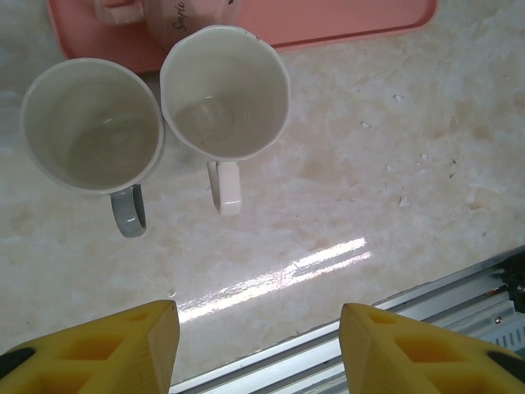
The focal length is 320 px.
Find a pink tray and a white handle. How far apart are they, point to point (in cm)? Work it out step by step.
Pink tray: pixel (287, 24), depth ~ 31.9 cm
White handle: pixel (225, 176), depth ~ 21.3 cm
Difference across the image ~ 16.8 cm
Depth difference = 31.9 - 21.3 = 10.6 cm
Total distance = sqrt(difference across the image**2 + depth difference**2) = sqrt(16.8**2 + 10.6**2) = 19.9 cm
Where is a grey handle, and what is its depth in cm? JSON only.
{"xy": [126, 201], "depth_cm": 21.3}
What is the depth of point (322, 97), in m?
0.334
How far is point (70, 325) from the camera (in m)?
0.289
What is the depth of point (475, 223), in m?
0.386
